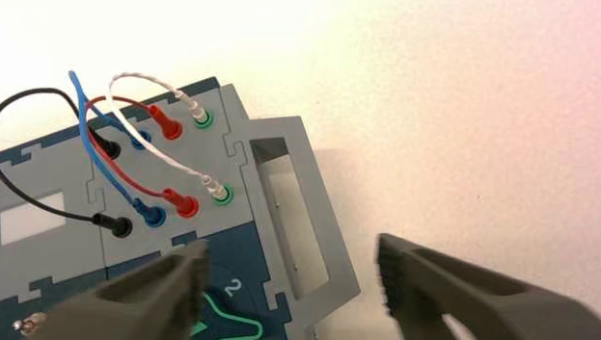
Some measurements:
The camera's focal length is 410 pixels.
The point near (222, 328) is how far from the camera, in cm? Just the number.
23.0
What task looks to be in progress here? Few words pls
Possibly plugging or unplugging cables
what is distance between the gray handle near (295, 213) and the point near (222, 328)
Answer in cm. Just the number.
10.5
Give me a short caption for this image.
Gripper above a board with plugged-in cables
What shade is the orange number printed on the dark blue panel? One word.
White
